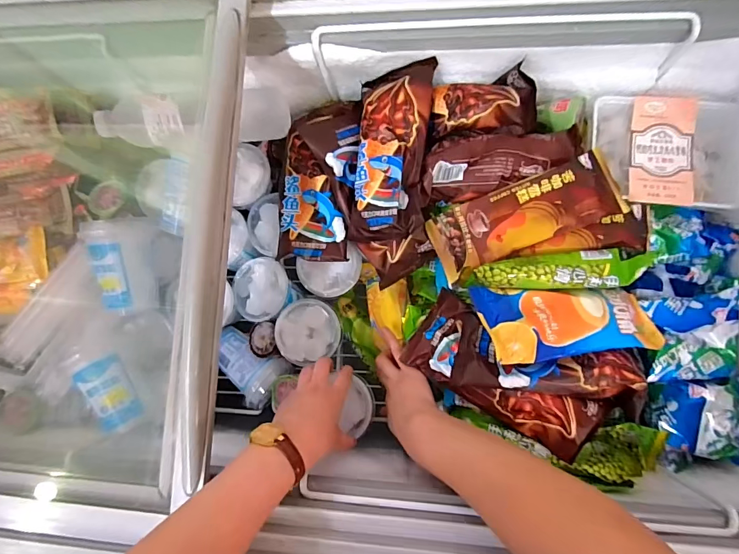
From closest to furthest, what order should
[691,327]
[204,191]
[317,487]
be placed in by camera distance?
[204,191]
[317,487]
[691,327]

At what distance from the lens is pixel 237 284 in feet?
1.840

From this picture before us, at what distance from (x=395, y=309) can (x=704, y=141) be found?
45.4cm

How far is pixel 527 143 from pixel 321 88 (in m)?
0.279

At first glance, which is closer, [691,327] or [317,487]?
[317,487]

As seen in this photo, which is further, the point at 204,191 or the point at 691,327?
the point at 691,327

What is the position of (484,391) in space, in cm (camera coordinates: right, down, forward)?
(12.6, 12.6, 45.0)

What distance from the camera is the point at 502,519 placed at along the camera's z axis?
31.4 cm

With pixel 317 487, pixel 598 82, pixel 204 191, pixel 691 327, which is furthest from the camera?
pixel 598 82

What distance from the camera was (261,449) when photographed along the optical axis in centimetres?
35.1

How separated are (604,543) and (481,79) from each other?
48.4 centimetres

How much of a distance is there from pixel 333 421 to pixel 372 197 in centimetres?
25.0

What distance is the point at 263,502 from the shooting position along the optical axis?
326mm

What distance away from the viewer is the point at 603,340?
0.430 metres

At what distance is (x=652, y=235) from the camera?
18.83 inches

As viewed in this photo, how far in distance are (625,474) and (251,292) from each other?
1.577 ft

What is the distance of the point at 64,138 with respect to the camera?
513mm

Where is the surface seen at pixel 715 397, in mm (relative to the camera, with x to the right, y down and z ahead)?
(378, 133, 455)

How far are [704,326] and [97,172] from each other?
779 millimetres

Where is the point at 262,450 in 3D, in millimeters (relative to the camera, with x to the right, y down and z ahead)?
(-94, 152, 351)

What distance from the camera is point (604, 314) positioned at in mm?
435

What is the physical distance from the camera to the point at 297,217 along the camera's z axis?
1.743ft

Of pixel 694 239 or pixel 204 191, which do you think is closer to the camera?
pixel 204 191
